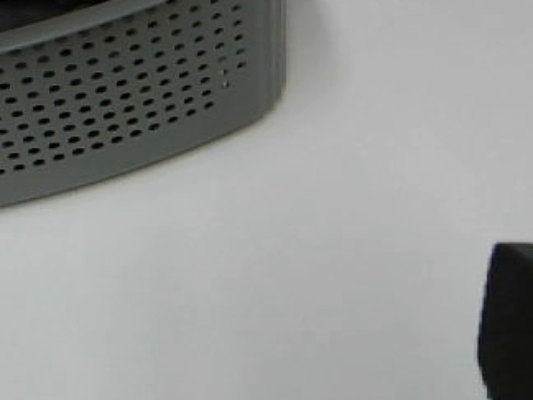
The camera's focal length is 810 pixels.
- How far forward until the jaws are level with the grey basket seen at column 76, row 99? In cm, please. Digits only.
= 25.9
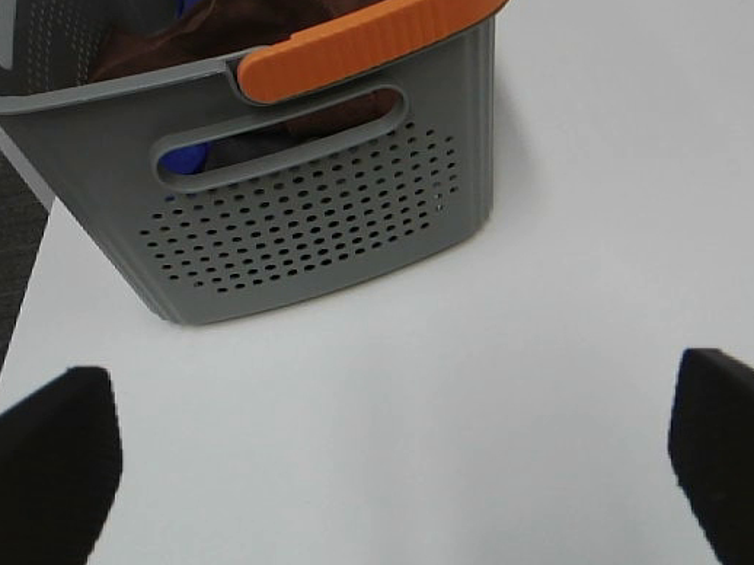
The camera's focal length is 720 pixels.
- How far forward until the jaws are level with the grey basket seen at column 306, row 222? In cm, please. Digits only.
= 25.8
